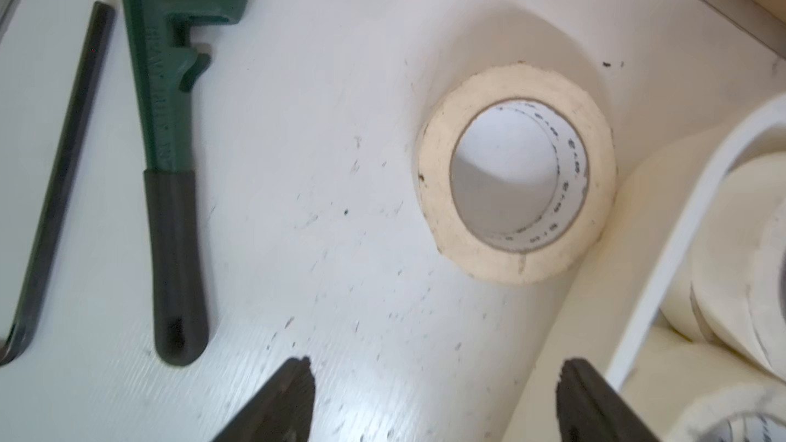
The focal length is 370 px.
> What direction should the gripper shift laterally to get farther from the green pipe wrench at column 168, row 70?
Right.
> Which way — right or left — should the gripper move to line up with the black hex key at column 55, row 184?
Left.
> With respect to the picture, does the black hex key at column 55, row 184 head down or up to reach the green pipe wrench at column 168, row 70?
Up.
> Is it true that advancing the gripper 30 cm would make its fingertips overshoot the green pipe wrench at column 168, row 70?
Yes.
